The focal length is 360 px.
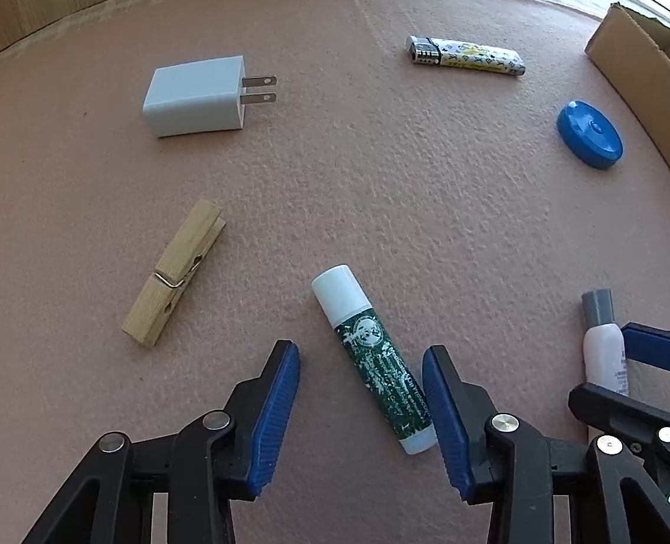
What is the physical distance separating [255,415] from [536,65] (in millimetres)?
282

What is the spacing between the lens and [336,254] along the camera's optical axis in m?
0.143

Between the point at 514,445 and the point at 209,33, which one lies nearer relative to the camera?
the point at 514,445

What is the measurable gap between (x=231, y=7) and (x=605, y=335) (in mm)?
305

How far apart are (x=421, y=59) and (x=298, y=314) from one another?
0.164 meters

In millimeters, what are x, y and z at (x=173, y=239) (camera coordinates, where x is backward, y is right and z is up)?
(-127, -61, 12)

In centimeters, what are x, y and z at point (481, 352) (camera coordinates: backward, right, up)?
(-13.3, 5.8, -3.3)

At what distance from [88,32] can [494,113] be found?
31.3cm

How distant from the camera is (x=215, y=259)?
0.454ft

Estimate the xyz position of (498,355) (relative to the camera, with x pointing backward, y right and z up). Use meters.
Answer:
(-0.133, 0.065, -0.034)

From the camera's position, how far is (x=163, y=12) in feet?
0.664

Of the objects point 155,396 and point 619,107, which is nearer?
point 155,396

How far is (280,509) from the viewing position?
0.355 ft

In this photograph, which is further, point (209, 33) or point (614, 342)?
point (209, 33)

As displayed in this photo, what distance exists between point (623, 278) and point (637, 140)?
14.0 centimetres

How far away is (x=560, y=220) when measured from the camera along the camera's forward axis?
0.159 meters

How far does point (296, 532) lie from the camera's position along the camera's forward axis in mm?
105

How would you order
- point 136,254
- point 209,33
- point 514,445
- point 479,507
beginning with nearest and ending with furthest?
point 514,445 < point 479,507 < point 136,254 < point 209,33

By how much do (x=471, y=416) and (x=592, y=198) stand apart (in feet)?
0.536

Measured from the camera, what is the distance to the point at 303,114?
16.8cm

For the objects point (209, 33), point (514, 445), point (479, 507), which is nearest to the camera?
point (514, 445)

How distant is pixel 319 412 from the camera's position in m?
0.122

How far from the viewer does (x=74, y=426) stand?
4.30 inches
